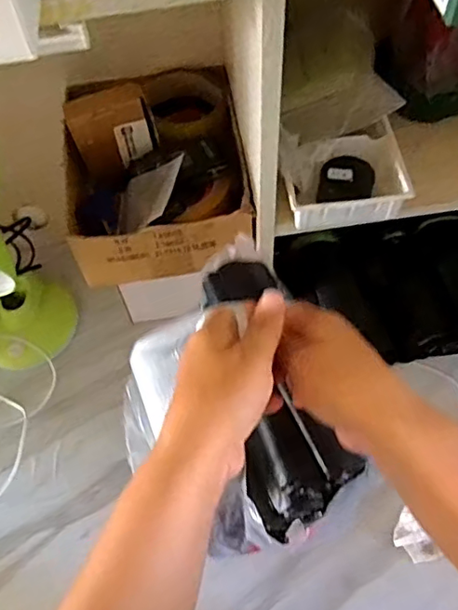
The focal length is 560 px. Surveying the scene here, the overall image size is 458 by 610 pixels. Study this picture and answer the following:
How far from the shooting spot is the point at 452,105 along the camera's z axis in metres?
0.598

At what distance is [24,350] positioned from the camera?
73.3 cm

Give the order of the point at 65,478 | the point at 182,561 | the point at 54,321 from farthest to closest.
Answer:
the point at 54,321 > the point at 65,478 > the point at 182,561

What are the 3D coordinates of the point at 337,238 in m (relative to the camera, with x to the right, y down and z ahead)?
(0.136, -0.083, 0.709)

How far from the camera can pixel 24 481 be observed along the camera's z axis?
25.93 inches

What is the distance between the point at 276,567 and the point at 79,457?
0.906 feet

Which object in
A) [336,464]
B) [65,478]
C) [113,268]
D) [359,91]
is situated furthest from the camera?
[65,478]

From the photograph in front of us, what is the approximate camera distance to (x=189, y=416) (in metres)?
0.299

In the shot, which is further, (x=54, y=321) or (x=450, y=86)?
(x=54, y=321)

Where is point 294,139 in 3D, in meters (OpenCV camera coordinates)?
(0.060, -0.151, 0.516)

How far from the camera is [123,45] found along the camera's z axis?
2.083ft

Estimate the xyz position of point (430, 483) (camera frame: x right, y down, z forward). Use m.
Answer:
(0.111, 0.099, 0.307)

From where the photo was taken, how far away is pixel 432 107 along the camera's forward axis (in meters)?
0.603

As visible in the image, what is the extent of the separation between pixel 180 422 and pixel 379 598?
0.415m

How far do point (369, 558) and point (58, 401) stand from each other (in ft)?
1.395

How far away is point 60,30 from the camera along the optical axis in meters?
0.366

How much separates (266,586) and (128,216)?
1.402 ft

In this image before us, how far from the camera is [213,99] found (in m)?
0.638

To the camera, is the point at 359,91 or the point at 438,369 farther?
the point at 438,369

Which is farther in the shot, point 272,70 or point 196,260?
point 196,260

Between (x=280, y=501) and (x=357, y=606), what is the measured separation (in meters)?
0.249

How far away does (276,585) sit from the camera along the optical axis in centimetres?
60.4

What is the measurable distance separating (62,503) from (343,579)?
0.341 metres
